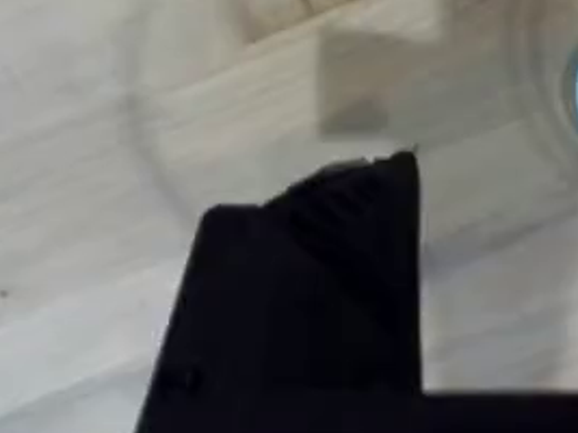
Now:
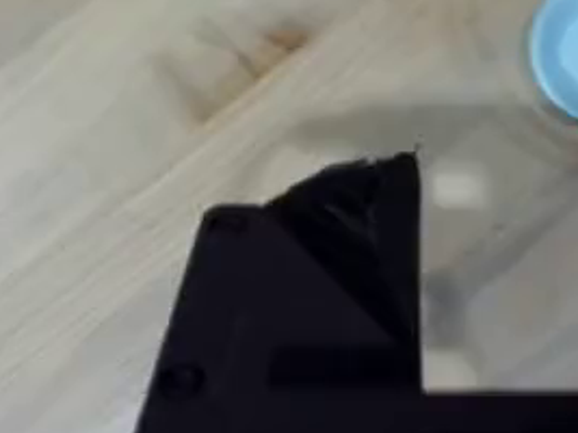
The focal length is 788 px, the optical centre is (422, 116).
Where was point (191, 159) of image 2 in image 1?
[228, 74]
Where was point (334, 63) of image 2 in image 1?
[389, 22]
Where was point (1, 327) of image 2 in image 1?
[8, 182]
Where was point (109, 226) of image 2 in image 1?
[133, 116]
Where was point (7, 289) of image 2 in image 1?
[21, 147]
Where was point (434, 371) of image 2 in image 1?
hidden
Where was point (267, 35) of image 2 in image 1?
out of view
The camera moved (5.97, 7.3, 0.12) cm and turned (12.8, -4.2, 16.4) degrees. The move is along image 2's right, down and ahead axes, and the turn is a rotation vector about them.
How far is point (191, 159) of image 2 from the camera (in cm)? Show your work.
In image 1: (228, 74)
Lens distortion: small
Without the rotation = (228, 74) rotated by (-12.8, 4.2, -16.4) degrees = (306, 297)
Shift in y = 297 - 159 = 138 px
Pixels from centre = 297 - 116 = 181 px
Depth = (focal length * move down - pixels from centre * move ahead) / shift = (788 * 7.3 - 181 * 0.12) / 138 = (5752.4 - 21.72) / 138 = 5730.68 / 138 = 41.5 cm
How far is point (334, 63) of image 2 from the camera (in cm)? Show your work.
In image 1: (389, 22)
Lens distortion: small
Without the rotation = (389, 22) rotated by (-12.8, 4.2, -16.4) degrees = (446, 201)
Shift in y = 201 - 63 = 138 px
Pixels from centre = 201 - 116 = 85 px
Depth = (focal length * move down - pixels from centre * move ahead) / shift = (788 * 7.3 - 85 * 0.12) / 138 = (5752.4 - 10.2) / 138 = 5742.2 / 138 = 41.6 cm
